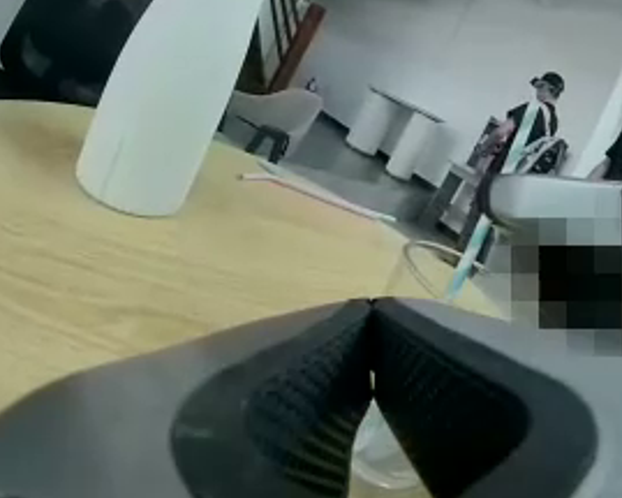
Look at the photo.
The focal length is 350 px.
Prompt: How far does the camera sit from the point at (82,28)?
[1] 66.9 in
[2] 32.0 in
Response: 2

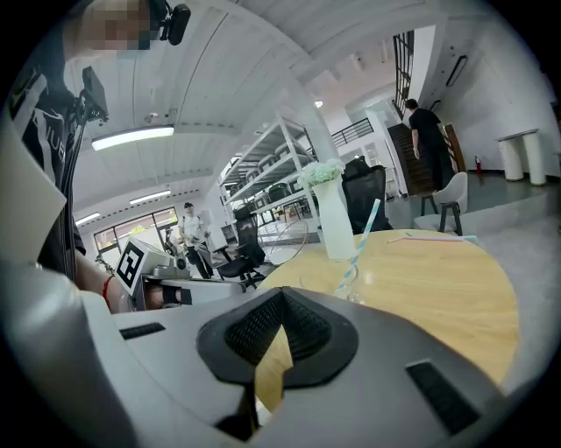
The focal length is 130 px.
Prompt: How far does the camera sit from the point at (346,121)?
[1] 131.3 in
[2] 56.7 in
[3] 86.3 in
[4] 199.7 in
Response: 4

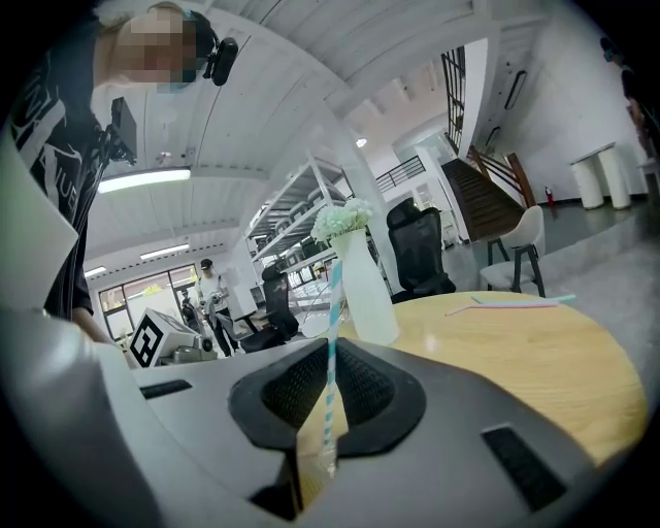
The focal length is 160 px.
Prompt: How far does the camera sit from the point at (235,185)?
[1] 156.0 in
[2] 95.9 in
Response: 2

